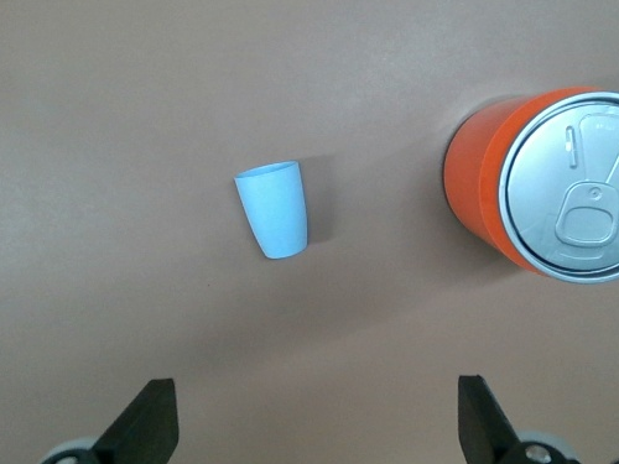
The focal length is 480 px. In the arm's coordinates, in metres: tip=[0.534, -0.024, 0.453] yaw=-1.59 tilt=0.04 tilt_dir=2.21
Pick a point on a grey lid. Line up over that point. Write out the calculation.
Grey lid: pixel (596, 177)
Spot straight below the gripper: (349, 206)
Gap right in the image ≈ 0.215 m
Gap up in the image ≈ 0.049 m
Image right, in the arm's axes = (cos(yaw), sin(yaw)) = (cos(-1.59), sin(-1.59)) = (-0.019, -1.000)
Image up, in the arm's axes = (-sin(yaw), cos(yaw)) = (1.000, -0.019)
Move = gap right × image right + gap up × image up = 0.215 × (-0.019, -1.000) + 0.049 × (1.000, -0.019) = (0.045, -0.216) m
Goal = tip + move = (0.534, -0.024) + (0.045, -0.216) = (0.579, -0.240) m
Distance to move = √(0.045² + (-0.216)²) = 0.221 m
Lined up to begin with (within 0.02 m)? 0.221 ≥ 0.02, so no
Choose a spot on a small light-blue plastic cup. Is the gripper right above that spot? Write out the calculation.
Small light-blue plastic cup: pixel (270, 188)
Spot straight below the gripper: (349, 206)
Gap right in the image ≈ -0.087 m
Gap up in the image ≈ 0.030 m
Image right, in the arm's axes = (cos(yaw), sin(yaw)) = (cos(-1.59), sin(-1.59)) = (-0.019, -1.000)
Image up, in the arm's axes = (-sin(yaw), cos(yaw)) = (1.000, -0.019)
Move = gap right × image right + gap up × image up = -0.087 × (-0.019, -1.000) + 0.030 × (1.000, -0.019) = (0.032, 0.086) m
Goal = tip + move = (0.534, -0.024) + (0.032, 0.086) = (0.566, 0.062) m
Distance to move = √(0.032² + 0.086²) = 0.092 m
Lined up (within 0.02 m)? 0.092 ≥ 0.02, so no
